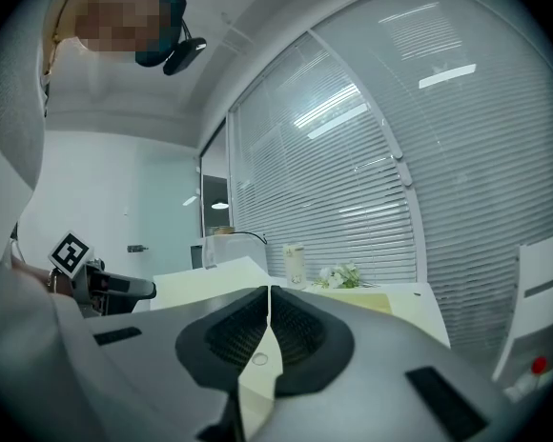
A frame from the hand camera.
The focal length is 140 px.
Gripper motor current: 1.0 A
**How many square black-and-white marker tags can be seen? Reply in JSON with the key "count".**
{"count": 1}

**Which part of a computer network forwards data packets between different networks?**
A router

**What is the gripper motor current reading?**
1.0 A

**Tell me the distance from the viewpoint to the cup at (295, 264).**
535 mm

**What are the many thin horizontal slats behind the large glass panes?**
They are window blinds.

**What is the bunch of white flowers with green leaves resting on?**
The flowers are on the table.

